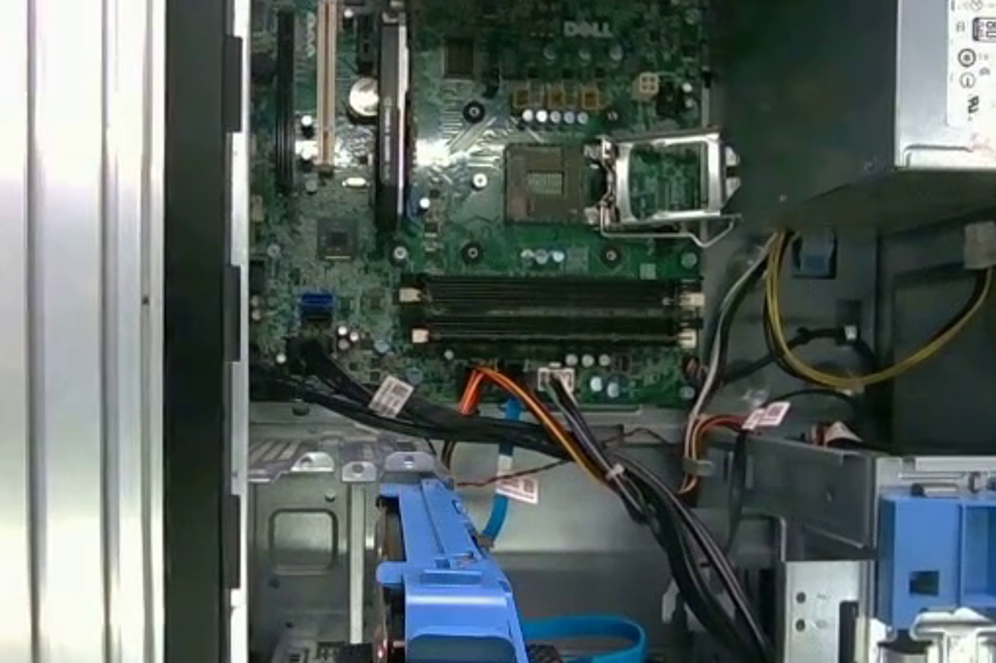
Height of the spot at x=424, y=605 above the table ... 29.7 cm
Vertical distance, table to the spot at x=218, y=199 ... 17.4 cm
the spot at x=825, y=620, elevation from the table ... 15.9 cm
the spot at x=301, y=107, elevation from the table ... 2.2 cm
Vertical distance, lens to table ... 42.9 cm
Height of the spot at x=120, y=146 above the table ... 0.0 cm
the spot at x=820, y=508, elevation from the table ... 12.5 cm
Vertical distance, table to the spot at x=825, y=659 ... 15.9 cm
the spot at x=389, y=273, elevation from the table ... 1.6 cm
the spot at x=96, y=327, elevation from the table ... 0.0 cm
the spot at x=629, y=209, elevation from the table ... 1.9 cm
